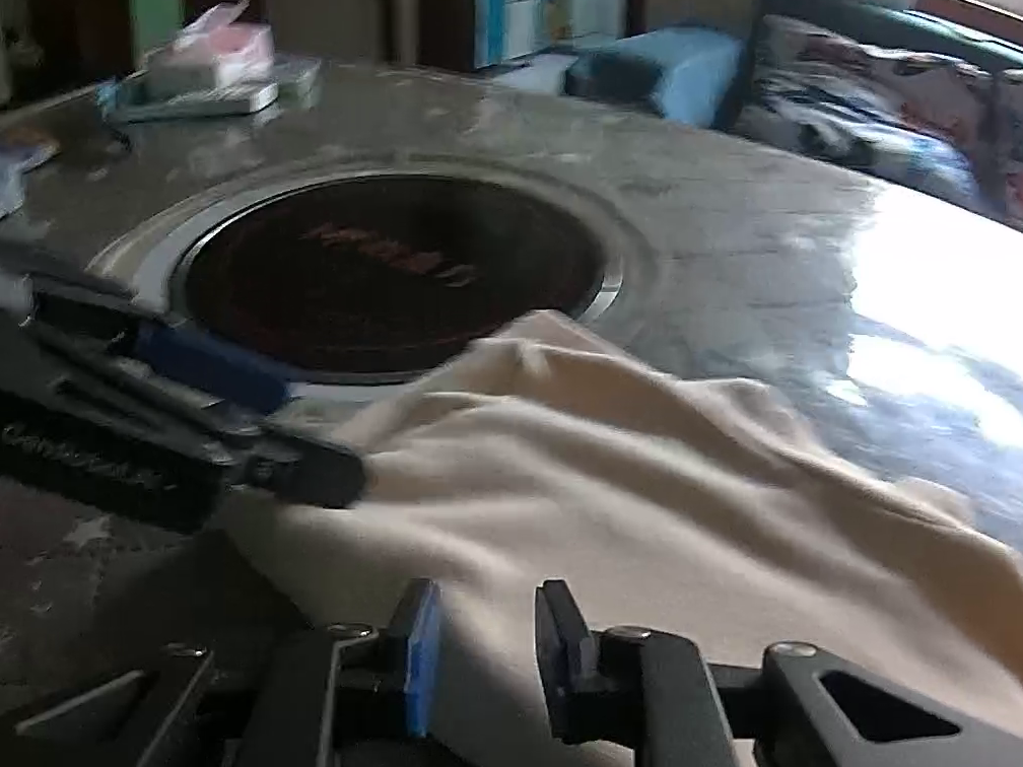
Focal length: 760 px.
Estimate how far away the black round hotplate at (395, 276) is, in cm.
40.4
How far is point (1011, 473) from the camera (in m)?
0.26
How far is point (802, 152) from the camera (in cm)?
150.6
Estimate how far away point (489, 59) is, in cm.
311.5
